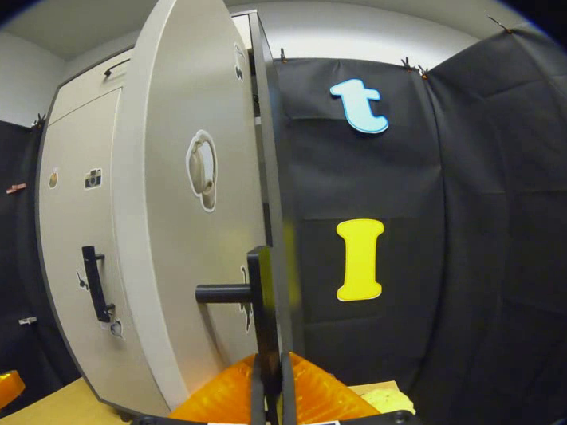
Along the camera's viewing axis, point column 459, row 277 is 737 mm out.
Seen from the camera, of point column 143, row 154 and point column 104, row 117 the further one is point column 104, row 117.
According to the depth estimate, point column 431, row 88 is 848 mm from the camera.
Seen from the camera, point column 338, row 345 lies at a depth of 813 mm.
